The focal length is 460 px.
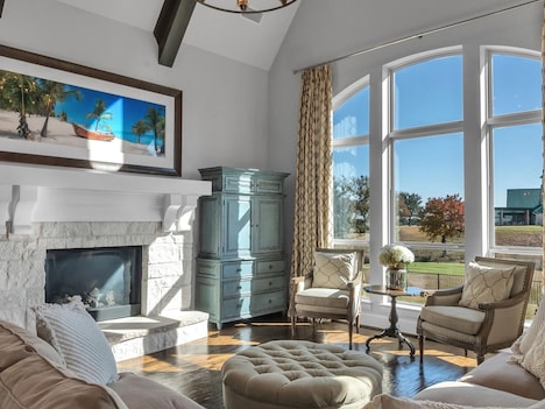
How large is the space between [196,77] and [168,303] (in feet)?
9.37

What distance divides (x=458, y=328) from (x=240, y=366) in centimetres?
197

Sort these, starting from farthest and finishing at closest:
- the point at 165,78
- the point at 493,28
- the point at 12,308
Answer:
1. the point at 165,78
2. the point at 493,28
3. the point at 12,308

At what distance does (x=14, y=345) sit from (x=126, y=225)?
3.64 meters

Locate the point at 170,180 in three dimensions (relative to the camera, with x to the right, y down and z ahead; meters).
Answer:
(-1.11, -0.26, 5.01)

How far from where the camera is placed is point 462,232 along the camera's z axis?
5052mm

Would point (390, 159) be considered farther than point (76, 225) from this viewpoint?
Yes

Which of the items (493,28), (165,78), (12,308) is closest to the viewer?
(12,308)

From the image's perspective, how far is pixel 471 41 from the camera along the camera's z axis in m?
4.91

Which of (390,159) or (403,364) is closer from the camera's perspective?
(403,364)

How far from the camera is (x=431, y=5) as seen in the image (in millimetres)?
5177

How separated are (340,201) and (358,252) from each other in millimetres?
1061

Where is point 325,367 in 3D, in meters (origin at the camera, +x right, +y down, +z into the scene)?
(0.32, 0.98, 2.72)

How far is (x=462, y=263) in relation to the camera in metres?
5.03

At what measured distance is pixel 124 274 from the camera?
5.00 m

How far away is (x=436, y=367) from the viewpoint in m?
3.98

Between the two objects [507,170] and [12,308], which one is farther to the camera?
[507,170]

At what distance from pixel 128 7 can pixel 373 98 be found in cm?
300

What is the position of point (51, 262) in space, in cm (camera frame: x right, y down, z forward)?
(-215, 57, 446)

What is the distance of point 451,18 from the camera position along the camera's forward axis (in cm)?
503

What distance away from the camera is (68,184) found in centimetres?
422

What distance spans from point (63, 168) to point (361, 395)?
3.66 m

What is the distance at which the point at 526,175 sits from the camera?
15.3 ft
